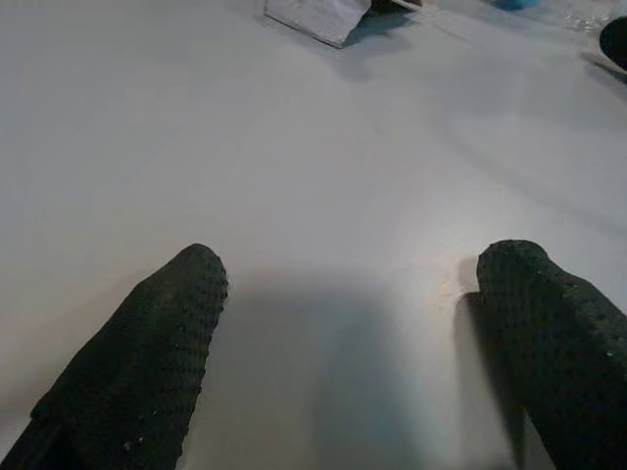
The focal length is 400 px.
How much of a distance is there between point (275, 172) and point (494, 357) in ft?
0.286

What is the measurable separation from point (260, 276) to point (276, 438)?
41 mm

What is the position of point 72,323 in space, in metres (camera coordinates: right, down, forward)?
(-0.060, 0.022, 0.096)

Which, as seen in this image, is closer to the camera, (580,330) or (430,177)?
(580,330)

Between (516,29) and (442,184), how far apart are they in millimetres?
153

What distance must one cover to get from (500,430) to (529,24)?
0.238m

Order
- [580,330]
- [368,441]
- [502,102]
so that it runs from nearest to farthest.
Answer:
[580,330], [368,441], [502,102]

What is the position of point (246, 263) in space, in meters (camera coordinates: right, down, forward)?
(-0.020, 0.009, 0.111)

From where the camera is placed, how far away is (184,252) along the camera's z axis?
88 mm

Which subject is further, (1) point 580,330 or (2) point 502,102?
(2) point 502,102

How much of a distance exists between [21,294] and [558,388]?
0.402 feet

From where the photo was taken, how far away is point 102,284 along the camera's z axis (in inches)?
4.08

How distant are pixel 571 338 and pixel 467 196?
0.246ft

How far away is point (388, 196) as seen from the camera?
13.1 centimetres

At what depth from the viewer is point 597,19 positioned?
231mm

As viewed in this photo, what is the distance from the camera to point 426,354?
0.313ft

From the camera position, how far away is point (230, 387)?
8.8cm

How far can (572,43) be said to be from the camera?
22.0 centimetres

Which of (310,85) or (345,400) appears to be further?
(310,85)

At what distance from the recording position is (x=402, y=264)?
11.3 centimetres

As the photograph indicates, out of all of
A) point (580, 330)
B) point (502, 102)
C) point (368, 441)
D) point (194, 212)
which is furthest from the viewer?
point (502, 102)

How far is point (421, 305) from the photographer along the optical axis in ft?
0.343

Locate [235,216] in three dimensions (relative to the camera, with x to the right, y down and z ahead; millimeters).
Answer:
(-25, -5, 122)
